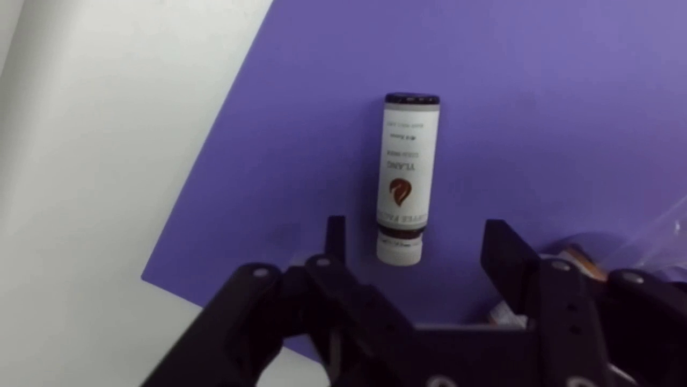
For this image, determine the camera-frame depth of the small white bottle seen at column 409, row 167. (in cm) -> approximately 17.5 cm
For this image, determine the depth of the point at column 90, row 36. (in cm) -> approximately 17.6 cm
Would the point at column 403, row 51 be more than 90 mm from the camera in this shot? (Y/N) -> Y
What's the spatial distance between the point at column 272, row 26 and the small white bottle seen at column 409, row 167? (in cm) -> approximately 8.7 cm
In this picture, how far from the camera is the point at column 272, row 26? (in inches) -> approximately 6.9 in
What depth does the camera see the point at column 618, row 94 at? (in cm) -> approximately 18.5 cm
